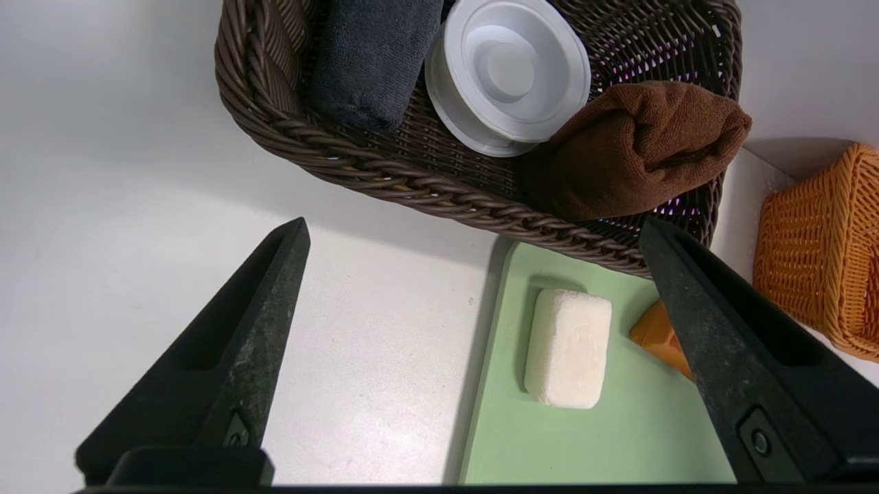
Prompt: Suppose two copies of the brown basket at column 816, row 258 slid sideways at the same speed in opposite directions. Which way, right or left, is the one that exits the photo last going?
Response: left

Prompt: To move the brown basket at column 816, row 258 toward the middle of the image, do I slide it right or left?
Response: left

